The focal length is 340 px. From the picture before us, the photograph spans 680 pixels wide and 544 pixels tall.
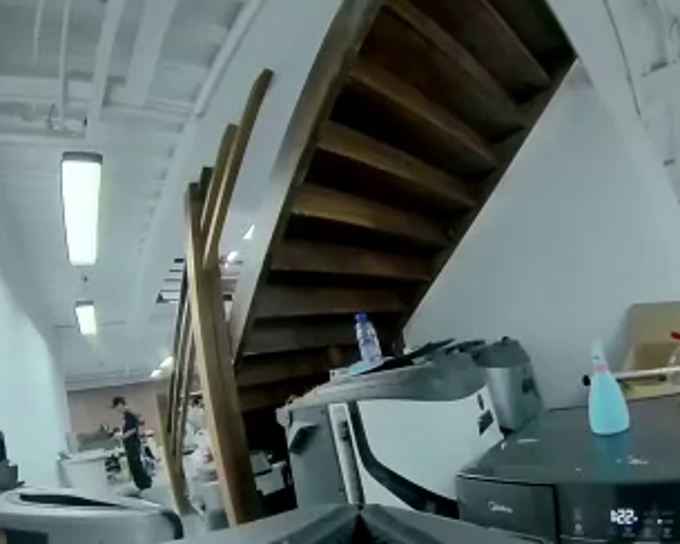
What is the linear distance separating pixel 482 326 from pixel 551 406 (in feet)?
2.169

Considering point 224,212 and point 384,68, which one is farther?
point 224,212

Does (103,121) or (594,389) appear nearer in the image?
(594,389)

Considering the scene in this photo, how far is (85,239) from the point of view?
203.2cm

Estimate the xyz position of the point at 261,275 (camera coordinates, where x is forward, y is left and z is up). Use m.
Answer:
(1.532, 0.355, -0.011)

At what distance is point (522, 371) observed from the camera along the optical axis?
4.853ft

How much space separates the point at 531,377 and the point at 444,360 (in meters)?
0.886

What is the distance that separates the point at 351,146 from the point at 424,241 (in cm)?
88.2

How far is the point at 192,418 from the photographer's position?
8.342 ft

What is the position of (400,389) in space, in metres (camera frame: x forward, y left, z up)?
(0.892, -0.168, -0.327)

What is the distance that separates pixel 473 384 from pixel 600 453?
1.761 ft

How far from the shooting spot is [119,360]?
485.7 centimetres

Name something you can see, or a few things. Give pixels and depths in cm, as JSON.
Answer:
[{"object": "detergent drawer", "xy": [516, 525], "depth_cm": 42.2}, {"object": "lit display", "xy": [620, 516], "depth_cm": 30.1}]

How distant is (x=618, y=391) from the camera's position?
53.7 centimetres

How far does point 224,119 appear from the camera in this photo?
65.20 inches

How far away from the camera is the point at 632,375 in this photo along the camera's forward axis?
89.7cm

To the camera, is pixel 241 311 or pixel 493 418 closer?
pixel 493 418

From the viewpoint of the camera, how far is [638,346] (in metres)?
1.222
